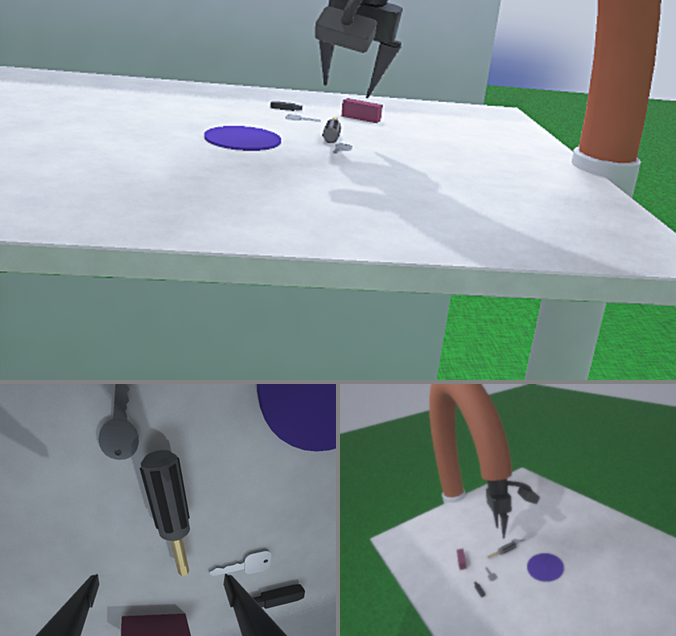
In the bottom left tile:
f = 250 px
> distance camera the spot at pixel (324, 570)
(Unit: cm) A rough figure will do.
24
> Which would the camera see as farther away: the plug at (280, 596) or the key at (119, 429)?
plug
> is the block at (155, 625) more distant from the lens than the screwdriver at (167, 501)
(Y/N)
Y.
